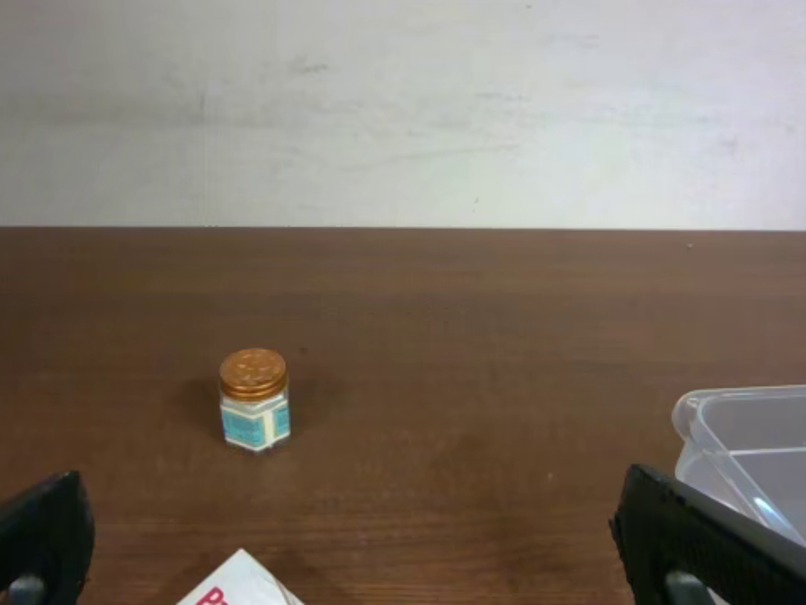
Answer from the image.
- Hey, is the jar near (254, 410) within 43 cm of your fingertips right now? (Y/N)
- Y.
